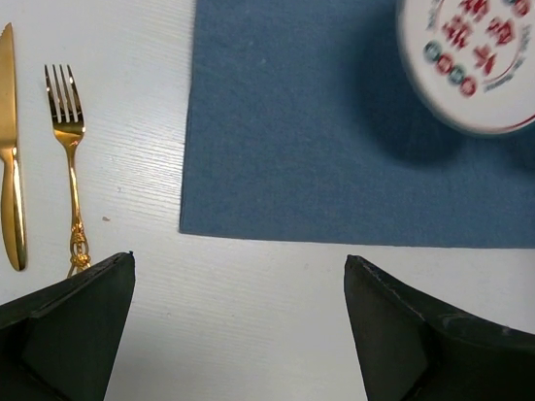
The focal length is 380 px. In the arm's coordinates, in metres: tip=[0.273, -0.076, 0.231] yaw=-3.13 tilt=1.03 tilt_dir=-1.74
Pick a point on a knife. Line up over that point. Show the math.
Knife: at (4, 76)
Spot straight below the gripper: (180, 264)
Error right in the image: about -0.158 m
Error up in the image: about 0.164 m
Image right, in the arm's axes = (cos(yaw), sin(yaw)) = (cos(-3.13), sin(-3.13)) = (-1.000, -0.012)
Image up, in the arm's axes = (-sin(yaw), cos(yaw)) = (0.012, -1.000)
Move = error right * image right + error up * image up = -0.158 * (-1.000, -0.012) + 0.164 * (0.012, -1.000) = (0.160, -0.162) m
New position = tip + move = (0.273, -0.076) + (0.160, -0.162) = (0.433, -0.238) m
Distance to move = sqrt(0.160^2 + (-0.162)^2) = 0.228 m
Lined up before moving (within 0.02 m)? 0.228 >= 0.02, so no
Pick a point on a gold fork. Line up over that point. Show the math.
Gold fork: at (69, 129)
Spot straight below the gripper: (180, 264)
Error right in the image: about -0.103 m
Error up in the image: about 0.120 m
Image right, in the arm's axes = (cos(yaw), sin(yaw)) = (cos(-3.13), sin(-3.13)) = (-1.000, -0.012)
Image up, in the arm's axes = (-sin(yaw), cos(yaw)) = (0.012, -1.000)
Move = error right * image right + error up * image up = -0.103 * (-1.000, -0.012) + 0.120 * (0.012, -1.000) = (0.104, -0.119) m
New position = tip + move = (0.273, -0.076) + (0.104, -0.119) = (0.377, -0.195) m
Distance to move = sqrt(0.104^2 + (-0.119)^2) = 0.158 m
Lined up before moving (within 0.02 m)? 0.158 >= 0.02, so no
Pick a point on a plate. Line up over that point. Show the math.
Plate: at (482, 46)
Spot straight below the gripper: (180, 264)
Error right in the image: about 0.262 m
Error up in the image: about 0.203 m
Image right, in the arm's axes = (cos(yaw), sin(yaw)) = (cos(-3.13), sin(-3.13)) = (-1.000, -0.012)
Image up, in the arm's axes = (-sin(yaw), cos(yaw)) = (0.012, -1.000)
Move = error right * image right + error up * image up = 0.262 * (-1.000, -0.012) + 0.203 * (0.012, -1.000) = (-0.260, -0.206) m
New position = tip + move = (0.273, -0.076) + (-0.260, -0.206) = (0.013, -0.282) m
Distance to move = sqrt((-0.260)^2 + (-0.206)^2) = 0.332 m
Lined up before moving (within 0.02 m)? 0.332 >= 0.02, so no
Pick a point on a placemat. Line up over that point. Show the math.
Placemat: at (315, 144)
Spot straight below the gripper: (180, 264)
Error right in the image: about 0.135 m
Error up in the image: about 0.125 m
Image right, in the arm's axes = (cos(yaw), sin(yaw)) = (cos(-3.13), sin(-3.13)) = (-1.000, -0.012)
Image up, in the arm's axes = (-sin(yaw), cos(yaw)) = (0.012, -1.000)
Move = error right * image right + error up * image up = 0.135 * (-1.000, -0.012) + 0.125 * (0.012, -1.000) = (-0.134, -0.127) m
New position = tip + move = (0.273, -0.076) + (-0.134, -0.127) = (0.139, -0.203) m
Distance to move = sqrt((-0.134)^2 + (-0.127)^2) = 0.185 m
Lined up before moving (within 0.02 m)? 0.185 >= 0.02, so no
